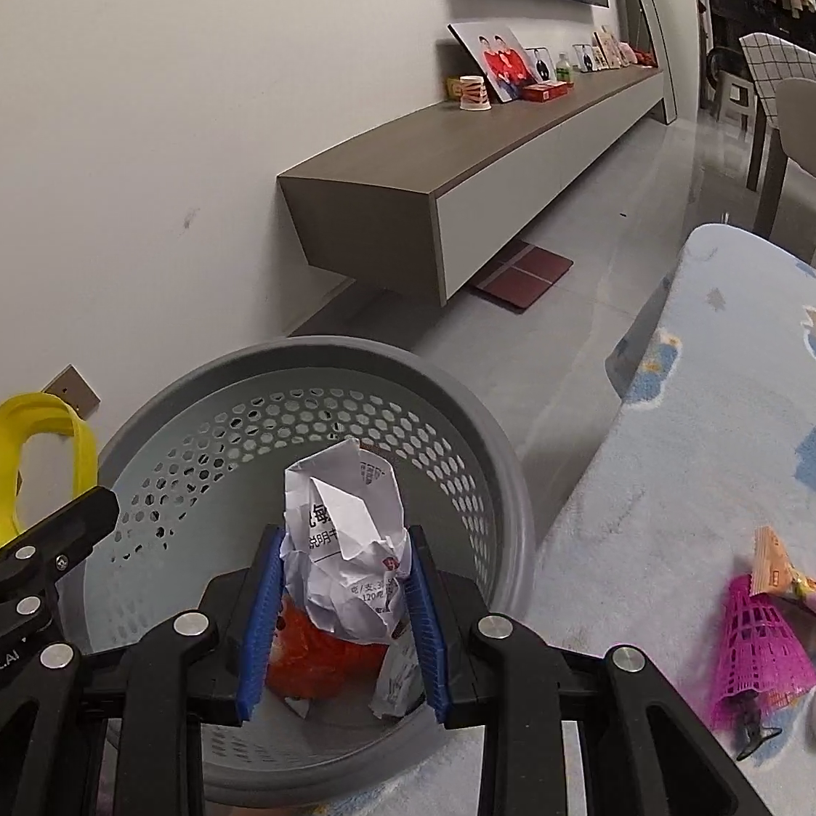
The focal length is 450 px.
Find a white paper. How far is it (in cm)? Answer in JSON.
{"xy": [346, 548], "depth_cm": 10.3}
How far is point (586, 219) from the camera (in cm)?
107.5
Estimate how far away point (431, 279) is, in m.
0.649
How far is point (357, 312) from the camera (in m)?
1.003
